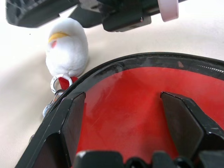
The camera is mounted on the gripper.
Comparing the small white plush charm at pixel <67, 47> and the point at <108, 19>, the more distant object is the small white plush charm at pixel <67, 47>.
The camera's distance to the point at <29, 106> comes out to 13.9 cm.
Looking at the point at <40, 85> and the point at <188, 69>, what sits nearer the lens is the point at <188, 69>.
